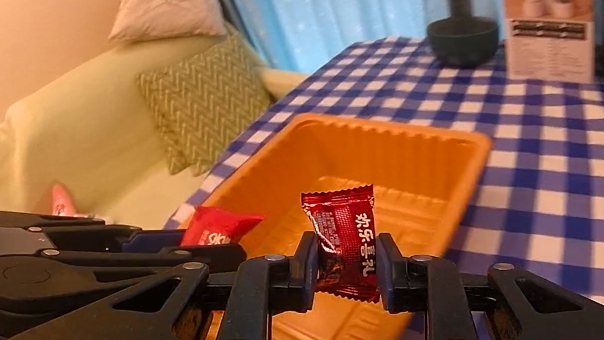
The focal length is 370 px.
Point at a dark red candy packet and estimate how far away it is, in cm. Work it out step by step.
Pixel: (343, 220)
Edges: (336, 191), (350, 298)
Size in pixels = sqrt((350 - 336)**2 + (298 - 191)**2) = 108 px
True size ~ 4.2 cm
Distance = focal length * true size / size in pixels = 370 * 4.2 / 108 = 14.4 cm
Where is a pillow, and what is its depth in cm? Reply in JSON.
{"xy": [160, 3], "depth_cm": 116.7}
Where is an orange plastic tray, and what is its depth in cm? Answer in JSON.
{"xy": [423, 172], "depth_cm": 34.7}
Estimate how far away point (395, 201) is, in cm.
36.0
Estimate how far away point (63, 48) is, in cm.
110.3
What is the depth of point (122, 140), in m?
1.127
